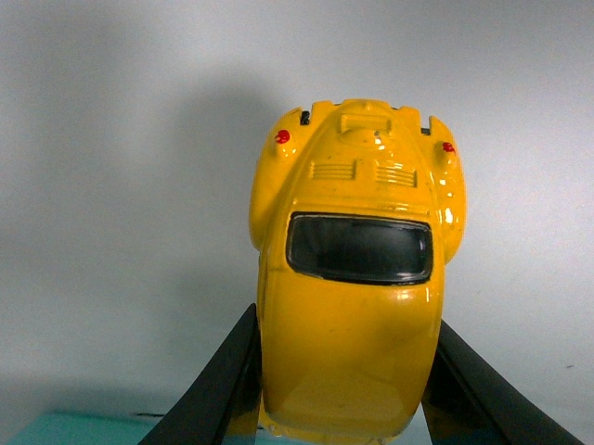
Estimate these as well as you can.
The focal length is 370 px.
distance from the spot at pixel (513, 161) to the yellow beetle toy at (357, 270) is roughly 119 mm
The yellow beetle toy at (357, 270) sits 69 mm from the camera.
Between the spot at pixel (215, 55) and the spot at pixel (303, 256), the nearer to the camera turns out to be the spot at pixel (303, 256).
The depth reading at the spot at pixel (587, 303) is 166 mm.
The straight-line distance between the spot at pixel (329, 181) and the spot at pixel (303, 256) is 15 mm.
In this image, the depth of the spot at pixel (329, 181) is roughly 71 mm.
